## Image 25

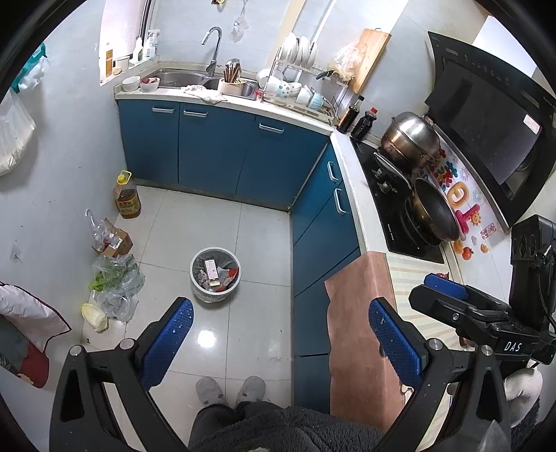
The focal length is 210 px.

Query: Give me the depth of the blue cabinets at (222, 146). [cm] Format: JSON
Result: {"value_cm": 108.9}
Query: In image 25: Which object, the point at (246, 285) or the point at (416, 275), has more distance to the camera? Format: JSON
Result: {"value": "point at (246, 285)"}
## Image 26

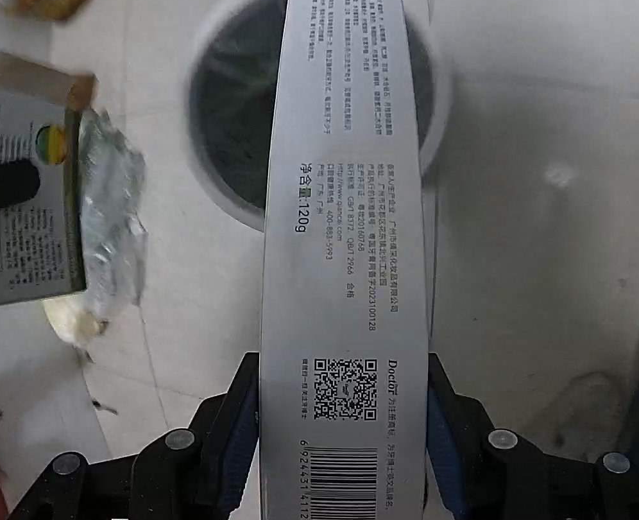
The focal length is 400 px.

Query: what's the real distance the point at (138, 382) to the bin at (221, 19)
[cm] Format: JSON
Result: {"value_cm": 80.3}
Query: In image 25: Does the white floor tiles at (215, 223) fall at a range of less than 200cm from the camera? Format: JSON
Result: {"value": true}
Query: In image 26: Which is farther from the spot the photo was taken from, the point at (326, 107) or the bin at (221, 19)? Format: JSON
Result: {"value": "bin at (221, 19)"}
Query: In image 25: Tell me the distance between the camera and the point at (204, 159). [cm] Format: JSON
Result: {"value_cm": 116.0}
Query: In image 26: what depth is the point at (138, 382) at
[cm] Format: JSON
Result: {"value_cm": 84.2}
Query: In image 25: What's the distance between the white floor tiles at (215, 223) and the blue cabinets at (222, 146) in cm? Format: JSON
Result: {"value_cm": 52.8}
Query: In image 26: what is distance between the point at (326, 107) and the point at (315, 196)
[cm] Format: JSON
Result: {"value_cm": 3.3}
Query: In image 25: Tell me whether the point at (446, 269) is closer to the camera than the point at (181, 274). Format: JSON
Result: {"value": true}
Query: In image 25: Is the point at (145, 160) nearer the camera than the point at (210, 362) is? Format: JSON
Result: {"value": false}
